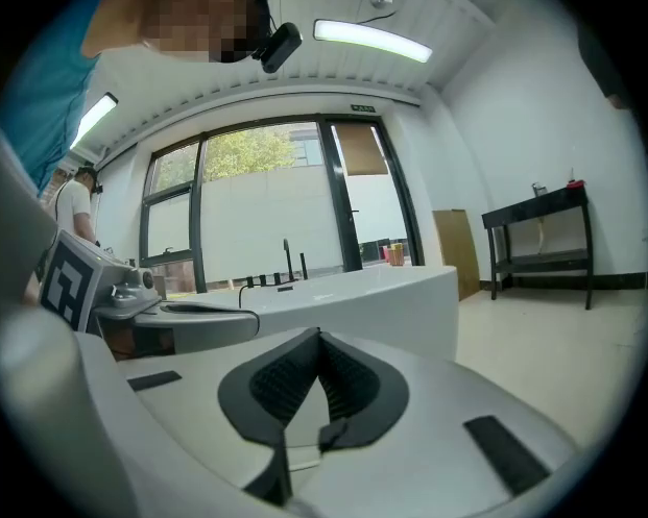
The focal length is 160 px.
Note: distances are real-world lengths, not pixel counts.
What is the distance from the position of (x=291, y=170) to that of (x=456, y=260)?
211.2cm

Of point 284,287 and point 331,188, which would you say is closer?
point 284,287

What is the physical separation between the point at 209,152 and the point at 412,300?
2.572 metres

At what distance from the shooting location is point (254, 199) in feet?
5.220

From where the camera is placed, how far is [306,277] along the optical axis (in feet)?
3.651

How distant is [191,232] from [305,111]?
2.088 meters

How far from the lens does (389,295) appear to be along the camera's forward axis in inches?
17.43

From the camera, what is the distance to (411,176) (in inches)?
63.64

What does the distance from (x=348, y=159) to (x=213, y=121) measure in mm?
1837

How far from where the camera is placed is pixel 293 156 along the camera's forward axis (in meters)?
1.660

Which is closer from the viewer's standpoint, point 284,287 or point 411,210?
point 284,287

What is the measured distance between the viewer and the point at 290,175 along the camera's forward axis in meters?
1.650

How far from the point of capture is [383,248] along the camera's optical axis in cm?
173.0

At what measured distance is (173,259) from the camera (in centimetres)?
143.2

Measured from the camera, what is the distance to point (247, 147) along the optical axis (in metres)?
1.588

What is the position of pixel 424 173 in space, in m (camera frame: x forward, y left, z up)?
(1.474, -1.143, 0.956)

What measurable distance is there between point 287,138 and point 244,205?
103.8cm

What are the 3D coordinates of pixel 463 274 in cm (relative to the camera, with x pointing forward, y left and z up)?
(143.3, -156.0, -19.0)

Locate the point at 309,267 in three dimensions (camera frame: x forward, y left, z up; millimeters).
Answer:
(1651, 154, -88)

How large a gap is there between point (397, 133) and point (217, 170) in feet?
7.639
